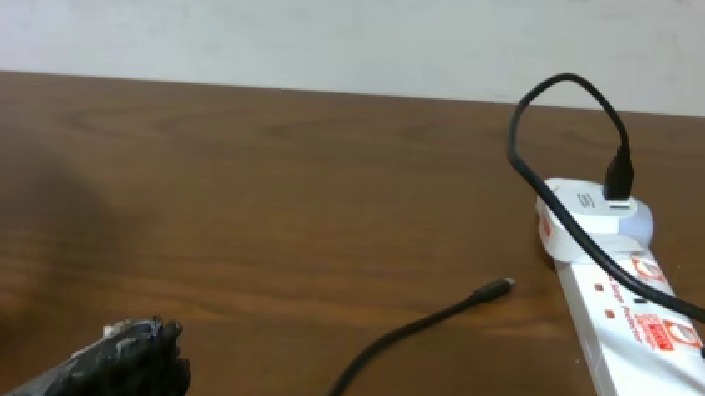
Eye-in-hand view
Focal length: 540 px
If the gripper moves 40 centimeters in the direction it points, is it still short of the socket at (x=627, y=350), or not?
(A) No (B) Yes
A
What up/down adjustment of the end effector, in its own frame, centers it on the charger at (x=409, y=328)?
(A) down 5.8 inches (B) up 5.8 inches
A
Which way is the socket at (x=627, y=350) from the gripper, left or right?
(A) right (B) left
A
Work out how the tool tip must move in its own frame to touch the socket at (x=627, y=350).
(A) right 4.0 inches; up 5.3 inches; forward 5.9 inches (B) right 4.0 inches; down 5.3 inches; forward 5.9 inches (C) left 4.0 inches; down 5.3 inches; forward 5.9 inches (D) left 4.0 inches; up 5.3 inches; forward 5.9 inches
B
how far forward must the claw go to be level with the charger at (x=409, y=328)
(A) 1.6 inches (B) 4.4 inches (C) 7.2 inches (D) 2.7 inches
C
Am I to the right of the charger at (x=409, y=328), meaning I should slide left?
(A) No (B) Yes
B
